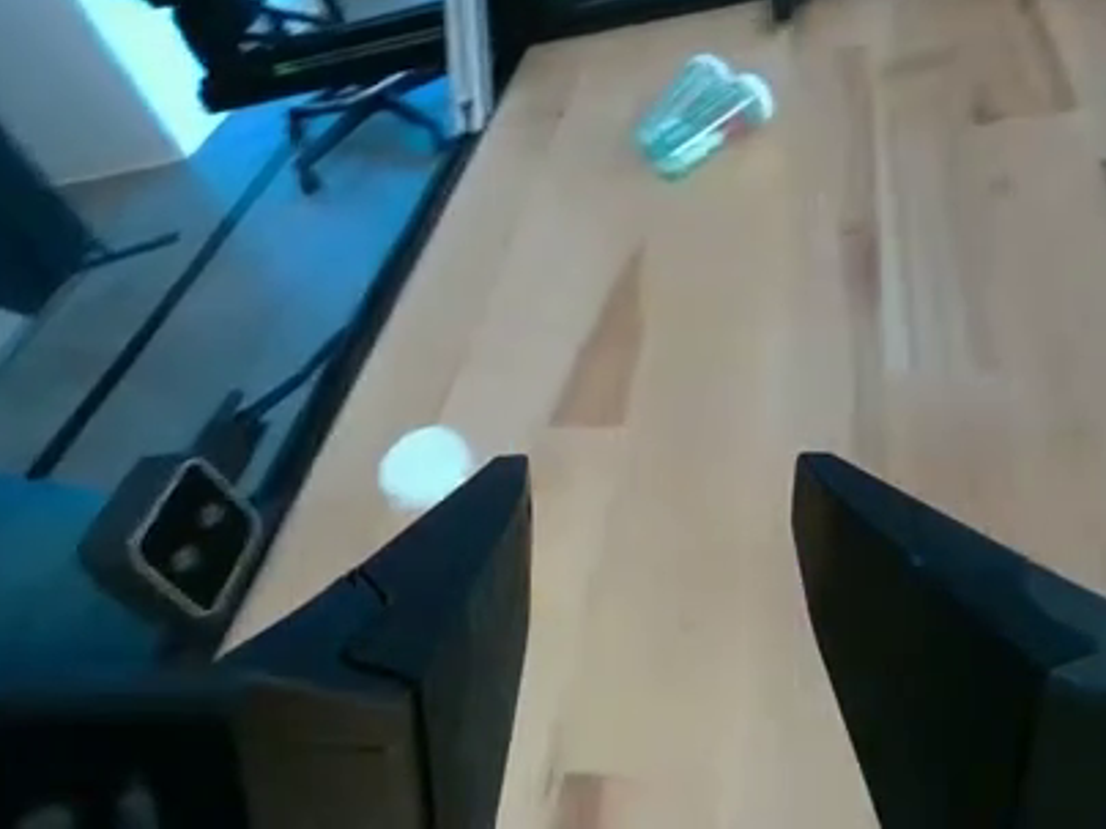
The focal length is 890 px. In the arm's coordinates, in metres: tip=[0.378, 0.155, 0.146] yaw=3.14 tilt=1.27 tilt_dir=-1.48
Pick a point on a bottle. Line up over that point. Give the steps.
Bottle: pixel (729, 108)
Where the gripper would land: below the picture
Gap right in the picture ~ 0.025 m
Gap up in the picture ~ 0.348 m
Picture right, in the arm's axes = (cos(yaw), sin(yaw)) = (cos(3.14), sin(3.14)) = (-1.000, 0.002)
Picture up, in the arm's axes = (-sin(yaw), cos(yaw)) = (-0.002, -1.000)
Move = gap right * picture right + gap up * picture up = 0.025 * (-1.000, 0.002) + 0.348 * (-0.002, -1.000) = (-0.026, -0.348) m
Goal = tip + move = (0.378, 0.155) + (-0.026, -0.348) = (0.352, -0.193) m
Distance to move = sqrt((-0.026)**2 + (-0.348)**2) = 0.349 m
Lined up before moving (within 0.02 m)? 0.349 >= 0.02, so no
